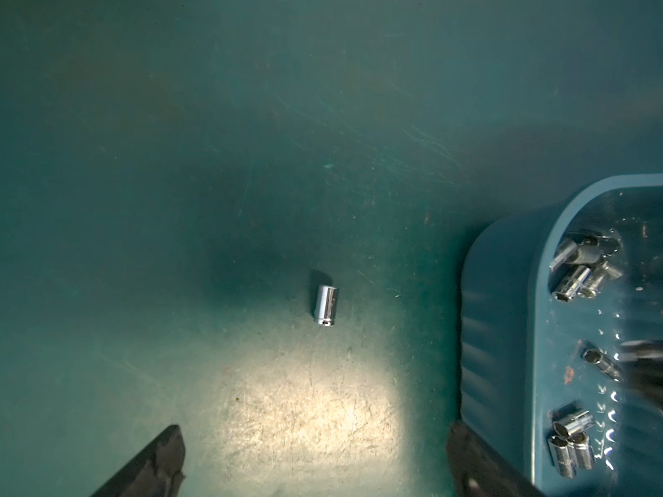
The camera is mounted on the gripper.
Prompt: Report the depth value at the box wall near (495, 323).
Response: The depth is 14.8 centimetres.

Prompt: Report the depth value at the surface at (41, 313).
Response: The depth is 12.5 centimetres.

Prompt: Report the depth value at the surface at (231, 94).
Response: The depth is 14.6 centimetres.

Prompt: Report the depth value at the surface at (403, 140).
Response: The depth is 17.2 centimetres.

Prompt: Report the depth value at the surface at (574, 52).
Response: The depth is 20.4 centimetres.

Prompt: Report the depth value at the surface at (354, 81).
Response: The depth is 16.3 centimetres.

